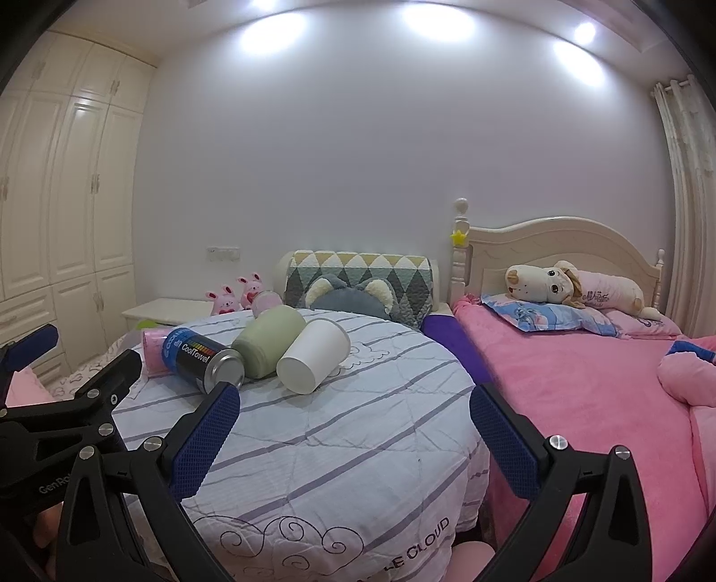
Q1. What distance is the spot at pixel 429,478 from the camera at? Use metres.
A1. 0.19

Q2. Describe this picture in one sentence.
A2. A gripper's dark jaws reach toward a few objects, including a cup and a can-like cylinder, lying on a striped cloth in a bedroom with a pink-covered bed and tall white wardrobes.

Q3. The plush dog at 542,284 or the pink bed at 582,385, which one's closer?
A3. pink bed

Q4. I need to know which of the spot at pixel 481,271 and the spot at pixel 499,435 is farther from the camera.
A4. spot at pixel 481,271

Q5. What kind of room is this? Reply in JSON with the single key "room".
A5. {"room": "bedroom"}

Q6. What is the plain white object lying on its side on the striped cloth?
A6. A white cup

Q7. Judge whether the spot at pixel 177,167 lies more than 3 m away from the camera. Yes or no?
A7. No.

